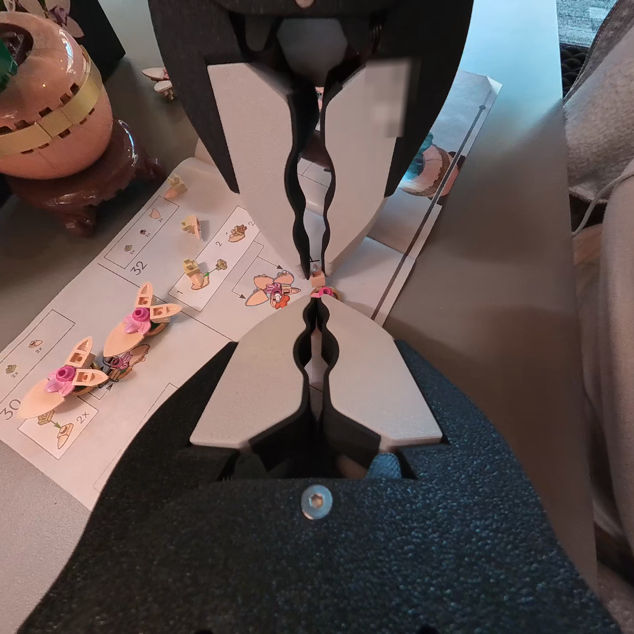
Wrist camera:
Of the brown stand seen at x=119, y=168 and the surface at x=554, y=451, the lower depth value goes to the surface at x=554, y=451.
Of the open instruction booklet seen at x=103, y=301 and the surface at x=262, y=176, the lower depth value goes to the surface at x=262, y=176.
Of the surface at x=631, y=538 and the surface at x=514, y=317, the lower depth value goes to the surface at x=631, y=538.
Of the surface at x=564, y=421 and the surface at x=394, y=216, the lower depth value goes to the surface at x=564, y=421.
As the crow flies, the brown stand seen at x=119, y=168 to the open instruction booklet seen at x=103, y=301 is 8.3 centimetres.
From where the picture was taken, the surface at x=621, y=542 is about 12.4 centimetres away.
